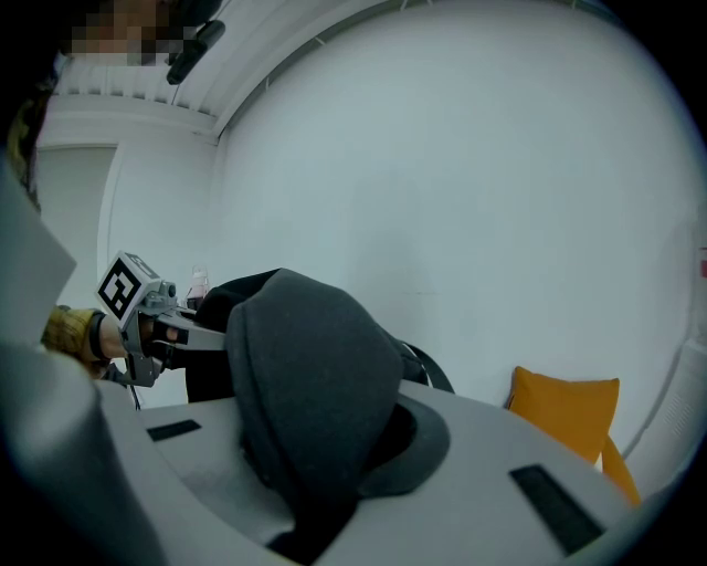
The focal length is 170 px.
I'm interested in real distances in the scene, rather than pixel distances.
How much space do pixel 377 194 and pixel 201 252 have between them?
1599 millimetres

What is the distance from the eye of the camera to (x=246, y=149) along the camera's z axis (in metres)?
0.883

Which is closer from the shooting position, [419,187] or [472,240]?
[472,240]

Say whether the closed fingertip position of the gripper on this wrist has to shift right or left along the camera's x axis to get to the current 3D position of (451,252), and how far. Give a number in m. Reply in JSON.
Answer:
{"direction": "right", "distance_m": 0.264}

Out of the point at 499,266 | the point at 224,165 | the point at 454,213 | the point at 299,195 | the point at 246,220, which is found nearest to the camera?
the point at 499,266

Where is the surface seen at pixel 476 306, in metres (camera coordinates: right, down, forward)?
(0.321, 0.052, 0.377)

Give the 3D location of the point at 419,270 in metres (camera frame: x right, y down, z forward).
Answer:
(0.184, -0.046, 0.448)

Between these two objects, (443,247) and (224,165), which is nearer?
(443,247)

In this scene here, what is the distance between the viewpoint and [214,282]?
4.325ft

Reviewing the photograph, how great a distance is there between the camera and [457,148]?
33.9cm

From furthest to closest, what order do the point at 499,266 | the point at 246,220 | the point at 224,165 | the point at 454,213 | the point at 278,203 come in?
1. the point at 224,165
2. the point at 246,220
3. the point at 278,203
4. the point at 454,213
5. the point at 499,266

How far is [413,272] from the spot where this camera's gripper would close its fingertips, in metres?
0.404

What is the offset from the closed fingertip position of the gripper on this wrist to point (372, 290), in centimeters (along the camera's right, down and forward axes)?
(6.9, -4.2, 42.2)

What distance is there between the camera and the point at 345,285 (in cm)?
57.9

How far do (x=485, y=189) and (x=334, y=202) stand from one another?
47.5cm

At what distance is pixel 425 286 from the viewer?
17.48 inches

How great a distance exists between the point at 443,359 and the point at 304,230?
2.224ft

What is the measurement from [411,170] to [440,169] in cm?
8.3

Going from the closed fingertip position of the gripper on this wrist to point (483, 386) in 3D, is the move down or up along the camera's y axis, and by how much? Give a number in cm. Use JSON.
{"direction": "down", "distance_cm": 23.8}

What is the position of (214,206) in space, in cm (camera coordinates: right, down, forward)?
(-127.3, -74.3, 118.9)

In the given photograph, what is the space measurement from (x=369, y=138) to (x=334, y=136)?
0.566 ft

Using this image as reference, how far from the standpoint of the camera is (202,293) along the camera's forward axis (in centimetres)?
76.8

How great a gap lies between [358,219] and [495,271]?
1.394 feet

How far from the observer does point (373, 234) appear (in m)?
0.505

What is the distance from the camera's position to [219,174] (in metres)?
1.131

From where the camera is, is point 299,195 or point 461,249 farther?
point 299,195

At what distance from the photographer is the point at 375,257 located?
512 mm
